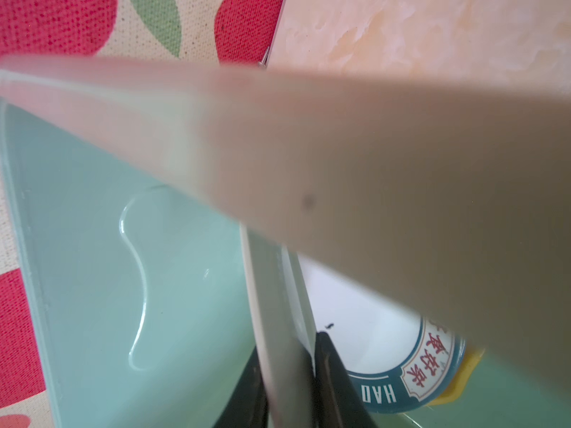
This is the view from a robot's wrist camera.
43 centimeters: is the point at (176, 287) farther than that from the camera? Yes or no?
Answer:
No
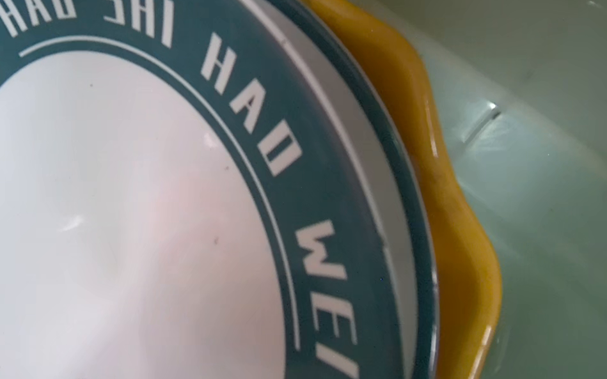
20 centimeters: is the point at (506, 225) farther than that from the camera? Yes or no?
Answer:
No
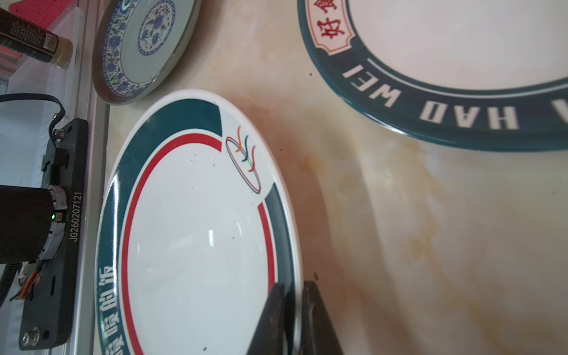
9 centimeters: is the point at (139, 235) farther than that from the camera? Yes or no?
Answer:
Yes
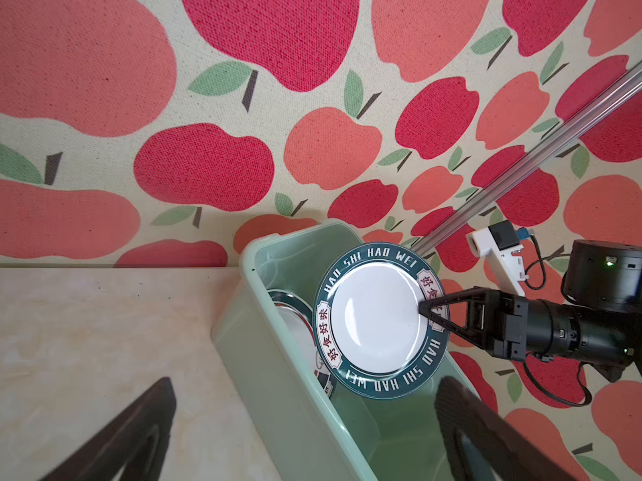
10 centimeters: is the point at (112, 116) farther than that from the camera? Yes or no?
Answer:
Yes
